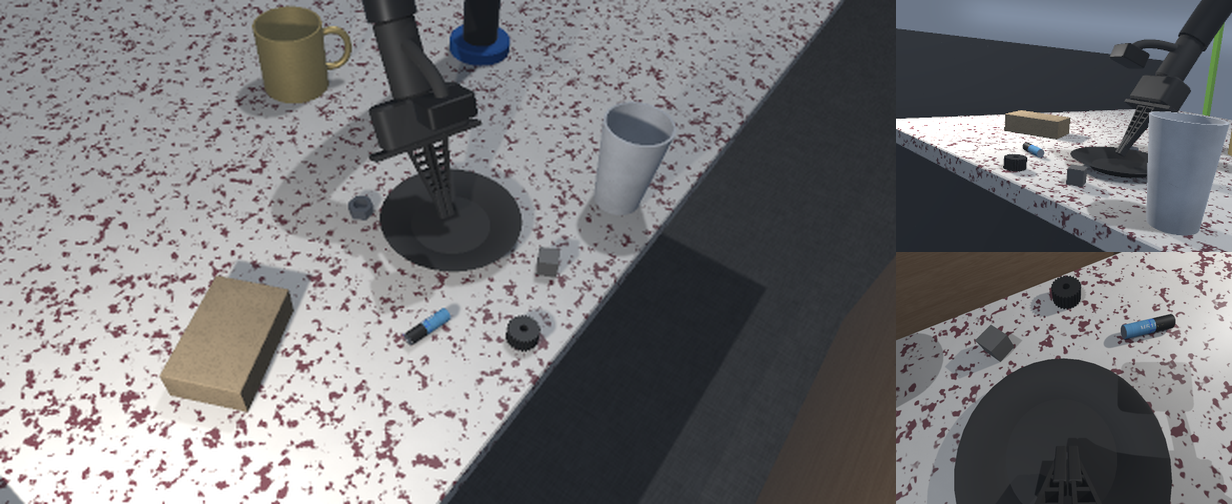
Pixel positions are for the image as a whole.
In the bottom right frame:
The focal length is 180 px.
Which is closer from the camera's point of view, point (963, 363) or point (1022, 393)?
point (1022, 393)

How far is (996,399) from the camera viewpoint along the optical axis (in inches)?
6.00

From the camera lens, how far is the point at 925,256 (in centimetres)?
40.5

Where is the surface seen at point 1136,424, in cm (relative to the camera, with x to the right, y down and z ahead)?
(5.8, 3.7, 13.9)

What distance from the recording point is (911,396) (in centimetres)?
17.4

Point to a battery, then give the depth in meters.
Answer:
(1147, 326), 0.169 meters

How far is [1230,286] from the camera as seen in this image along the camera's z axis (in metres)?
0.20

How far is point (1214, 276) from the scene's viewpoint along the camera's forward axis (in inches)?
8.00

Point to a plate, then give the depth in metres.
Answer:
(1066, 416), 0.153 metres

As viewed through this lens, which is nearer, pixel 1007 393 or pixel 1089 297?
pixel 1007 393

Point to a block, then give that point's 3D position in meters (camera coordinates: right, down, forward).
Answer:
[995, 342], at (-0.064, -0.033, 0.163)

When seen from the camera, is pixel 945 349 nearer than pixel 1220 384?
No

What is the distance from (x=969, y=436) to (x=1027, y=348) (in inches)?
3.81

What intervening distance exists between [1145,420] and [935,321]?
2.158 feet

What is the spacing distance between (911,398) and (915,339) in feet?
0.23

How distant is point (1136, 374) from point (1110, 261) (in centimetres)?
15.6

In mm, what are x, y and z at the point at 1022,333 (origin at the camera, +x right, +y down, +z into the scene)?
(-46, -49, 192)

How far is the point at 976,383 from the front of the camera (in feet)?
0.57

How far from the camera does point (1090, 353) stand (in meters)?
0.18

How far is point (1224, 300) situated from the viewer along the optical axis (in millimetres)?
191

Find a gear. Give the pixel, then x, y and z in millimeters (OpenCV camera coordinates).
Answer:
(1066, 295), at (2, -87, 185)
